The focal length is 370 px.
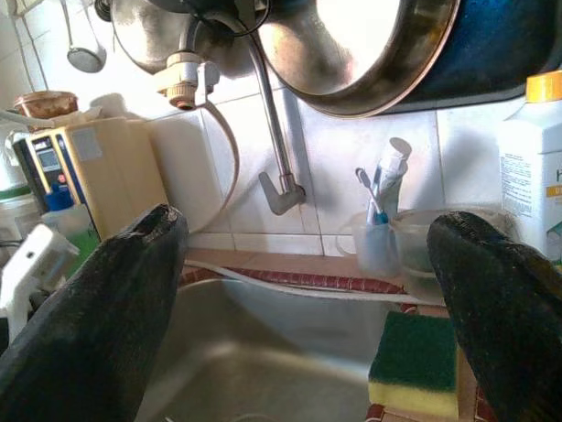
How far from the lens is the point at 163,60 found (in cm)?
48.8

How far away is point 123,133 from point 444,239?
2.101 feet

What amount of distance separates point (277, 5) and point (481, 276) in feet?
1.456

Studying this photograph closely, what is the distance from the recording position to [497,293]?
72mm

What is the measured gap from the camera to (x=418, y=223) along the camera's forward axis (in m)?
0.408

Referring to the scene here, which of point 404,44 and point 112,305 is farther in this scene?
point 404,44

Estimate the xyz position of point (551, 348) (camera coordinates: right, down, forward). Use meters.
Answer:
(0.043, 0.022, 0.059)

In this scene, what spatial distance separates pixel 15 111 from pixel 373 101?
660 millimetres

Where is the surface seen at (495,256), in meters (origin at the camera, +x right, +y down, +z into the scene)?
(0.042, 0.009, 0.073)

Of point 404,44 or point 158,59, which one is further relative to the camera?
point 158,59

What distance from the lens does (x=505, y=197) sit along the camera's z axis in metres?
0.385

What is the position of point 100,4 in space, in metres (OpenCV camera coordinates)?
(-0.319, -0.365, 0.641)

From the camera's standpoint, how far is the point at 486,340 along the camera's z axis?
76mm

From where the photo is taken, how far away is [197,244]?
76.2cm

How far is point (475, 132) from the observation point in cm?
43.3

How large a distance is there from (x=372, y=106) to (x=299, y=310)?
30.8cm

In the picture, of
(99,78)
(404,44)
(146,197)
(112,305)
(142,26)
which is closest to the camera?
(112,305)

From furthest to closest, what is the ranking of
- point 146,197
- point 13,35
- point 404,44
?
point 13,35 → point 146,197 → point 404,44

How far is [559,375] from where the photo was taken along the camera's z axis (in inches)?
2.28

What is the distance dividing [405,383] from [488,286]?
257mm

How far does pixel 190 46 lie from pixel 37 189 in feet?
1.600

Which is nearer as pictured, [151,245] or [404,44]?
[151,245]

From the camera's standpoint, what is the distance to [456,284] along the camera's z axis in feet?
0.285
